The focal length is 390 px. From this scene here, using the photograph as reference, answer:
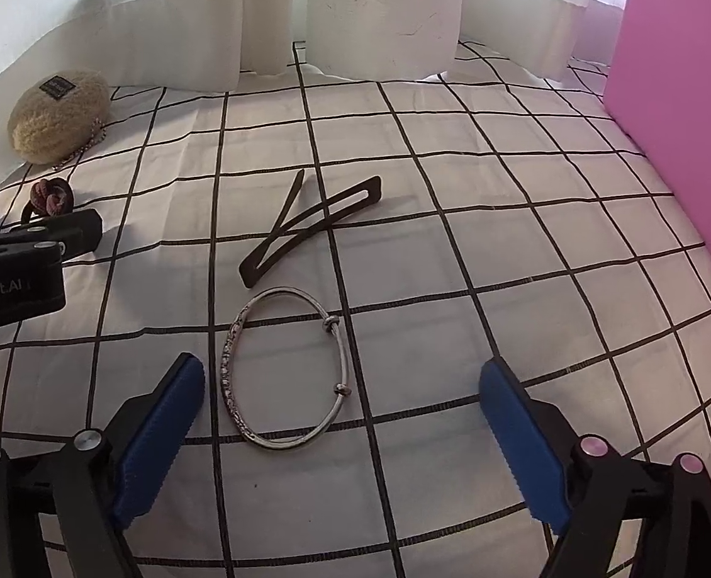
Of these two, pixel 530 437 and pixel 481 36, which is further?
pixel 481 36

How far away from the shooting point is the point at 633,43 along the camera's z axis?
0.167 metres

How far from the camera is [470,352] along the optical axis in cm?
12.6

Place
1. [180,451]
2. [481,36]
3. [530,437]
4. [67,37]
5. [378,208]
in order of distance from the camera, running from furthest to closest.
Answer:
[481,36] > [67,37] > [378,208] > [180,451] > [530,437]

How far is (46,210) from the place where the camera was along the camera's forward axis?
0.145 meters

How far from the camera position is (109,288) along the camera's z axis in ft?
0.431

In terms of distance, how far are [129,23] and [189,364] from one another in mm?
253

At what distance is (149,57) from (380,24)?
16.1 cm

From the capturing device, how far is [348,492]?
100 millimetres

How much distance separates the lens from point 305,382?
11.8 cm

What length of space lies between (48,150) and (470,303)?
9.44 inches

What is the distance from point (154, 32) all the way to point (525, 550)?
1.078 ft

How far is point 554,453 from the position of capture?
0.232 feet

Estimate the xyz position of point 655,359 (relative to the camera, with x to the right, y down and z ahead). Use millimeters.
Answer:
(125, 31, 123)

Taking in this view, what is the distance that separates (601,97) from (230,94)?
0.288 meters

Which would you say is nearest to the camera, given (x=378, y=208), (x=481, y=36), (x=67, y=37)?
(x=378, y=208)

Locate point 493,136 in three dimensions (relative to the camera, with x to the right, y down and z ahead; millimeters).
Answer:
(78, -83, 194)

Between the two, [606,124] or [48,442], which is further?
[606,124]

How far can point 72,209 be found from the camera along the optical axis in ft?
0.491

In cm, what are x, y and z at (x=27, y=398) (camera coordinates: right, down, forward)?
(-12.4, 4.4, 10.3)

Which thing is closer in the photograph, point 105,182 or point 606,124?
point 105,182

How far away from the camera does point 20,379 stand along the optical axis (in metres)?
0.107

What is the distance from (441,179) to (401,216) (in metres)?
0.032
